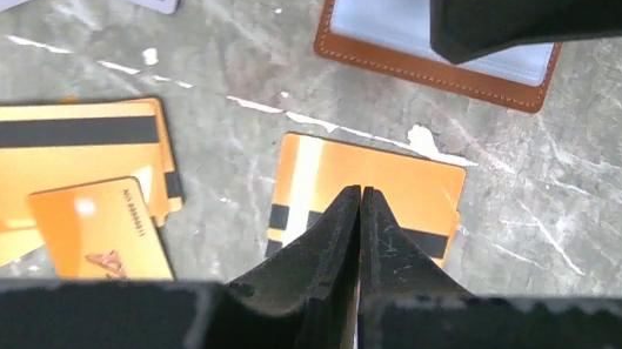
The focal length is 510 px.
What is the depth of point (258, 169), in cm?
23.7
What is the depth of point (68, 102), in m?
0.228
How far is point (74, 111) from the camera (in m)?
0.225
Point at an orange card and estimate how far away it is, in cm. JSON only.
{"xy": [92, 217], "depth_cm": 23.7}
